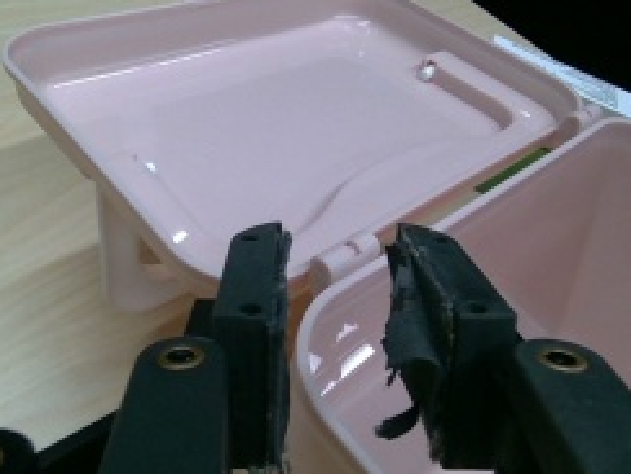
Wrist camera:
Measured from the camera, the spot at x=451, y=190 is 0.198 m away.
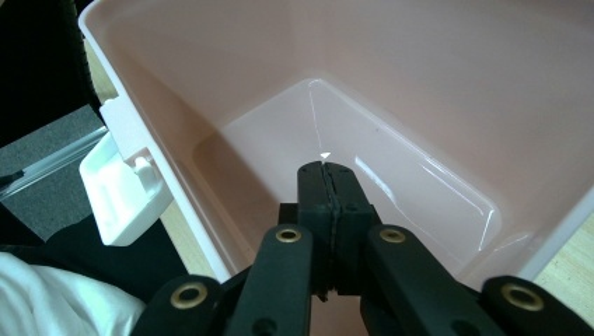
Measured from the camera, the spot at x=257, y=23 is 0.225 m away.
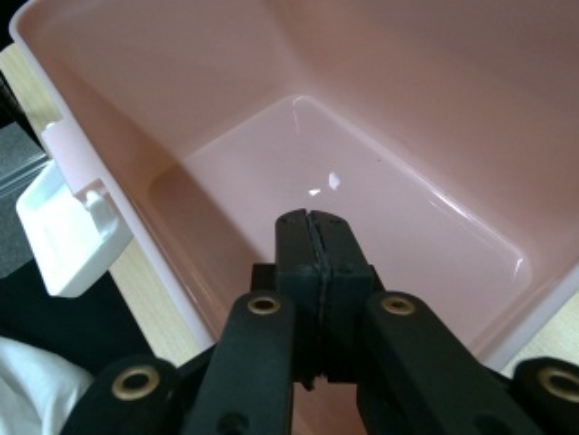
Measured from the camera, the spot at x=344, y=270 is 0.081 m away.
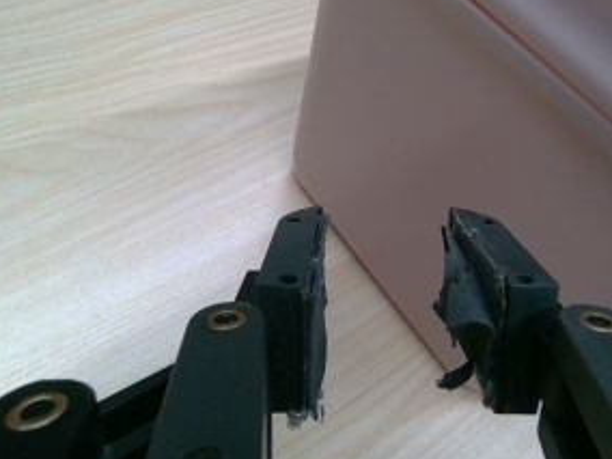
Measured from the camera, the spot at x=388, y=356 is 0.189 m away.
